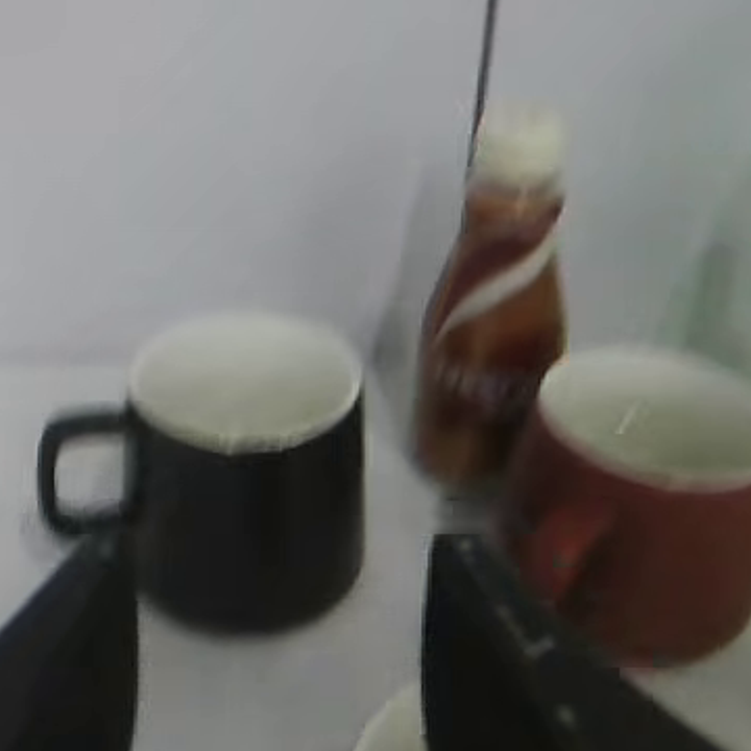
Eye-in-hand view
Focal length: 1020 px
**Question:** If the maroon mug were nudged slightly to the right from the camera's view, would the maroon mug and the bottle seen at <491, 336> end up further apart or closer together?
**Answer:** further apart

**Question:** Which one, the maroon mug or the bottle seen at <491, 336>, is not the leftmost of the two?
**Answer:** the maroon mug

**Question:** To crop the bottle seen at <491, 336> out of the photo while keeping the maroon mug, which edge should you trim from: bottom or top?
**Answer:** top

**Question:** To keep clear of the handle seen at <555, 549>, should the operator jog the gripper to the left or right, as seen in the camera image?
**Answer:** left

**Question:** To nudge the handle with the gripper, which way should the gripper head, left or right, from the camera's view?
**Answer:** right

